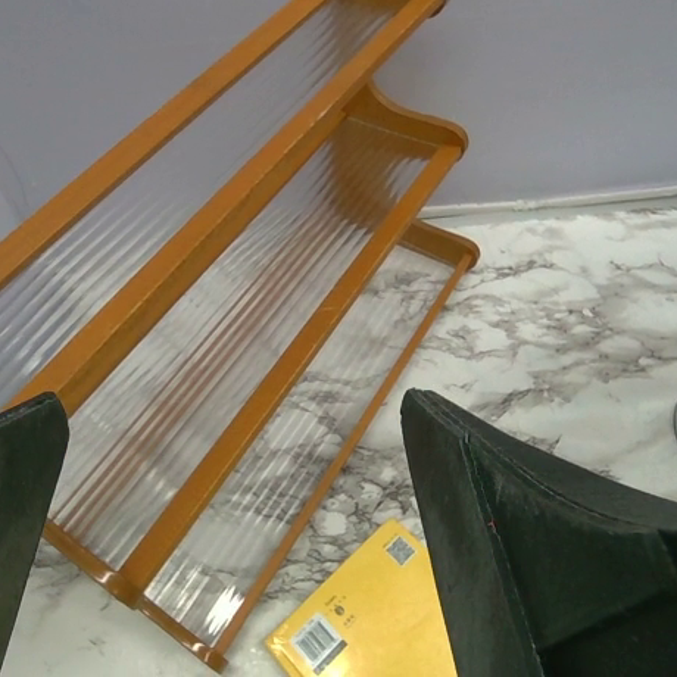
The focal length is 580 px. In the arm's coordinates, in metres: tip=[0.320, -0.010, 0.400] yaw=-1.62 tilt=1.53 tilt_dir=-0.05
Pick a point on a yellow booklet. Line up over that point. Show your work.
Yellow booklet: at (371, 621)
Where the gripper would land: (291, 648)
Gap right in the image ≈ 0.064 m
Gap up in the image ≈ 0.017 m
Image right, in the arm's axes = (cos(yaw), sin(yaw)) = (cos(-1.62), sin(-1.62)) = (-0.049, -0.999)
Image up, in the arm's axes = (-sin(yaw), cos(yaw)) = (0.999, -0.049)
Move = gap right · image right + gap up · image up = 0.064 · (-0.049, -0.999) + 0.017 · (0.999, -0.049) = (0.014, -0.065) m
Target = tip + move = (0.320, -0.010) + (0.014, -0.065) = (0.334, -0.075) m
Length of the move = √(0.014² + (-0.065)²) = 0.066 m
Already lined up (within 0.02 m)? 0.066 ≥ 0.02, so no
